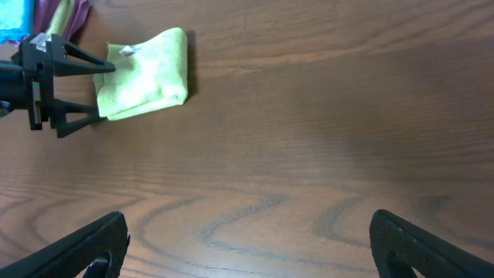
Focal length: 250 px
the cloth at (144, 88) approach depth from the fingertips ... 28.2 cm
the cloth at (144, 88) lateral offset from jaws ... left: 14.5 cm
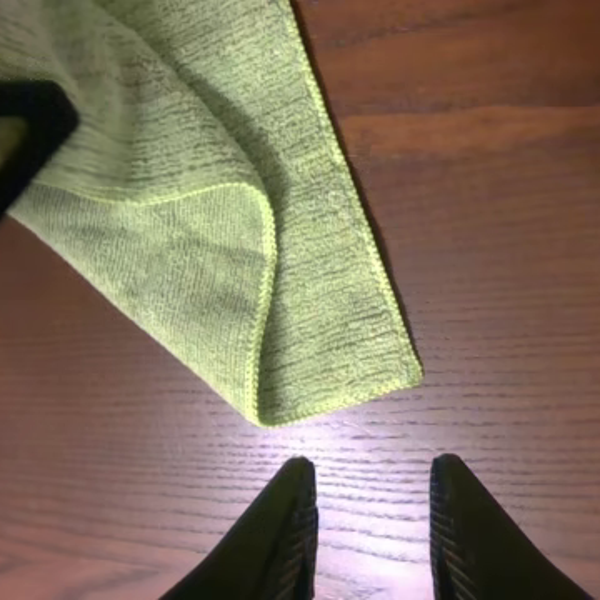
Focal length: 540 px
the cloth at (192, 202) approach depth from the fingertips ... 14.4 cm
the cloth lateral offset from jaws ... left: 7.2 cm
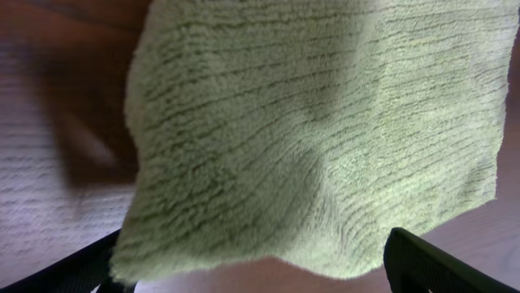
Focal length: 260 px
the cloth at (314, 110) approach depth from the fingertips ... 5.9 cm
the cloth at (314, 110) lateral offset from jaws ... right: 2.8 cm
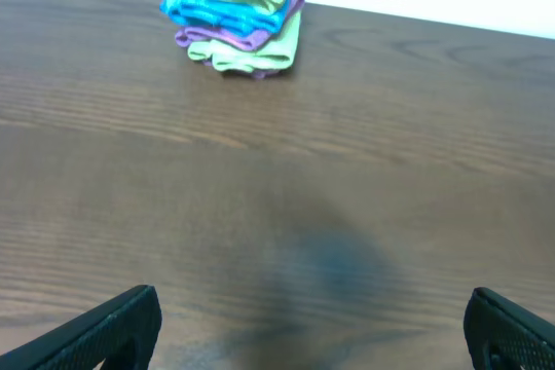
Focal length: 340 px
the cloth at (273, 57) approach depth from the fingertips ... 35.3 cm
the cloth at (273, 57) lateral offset from jaws ... left: 4.3 cm
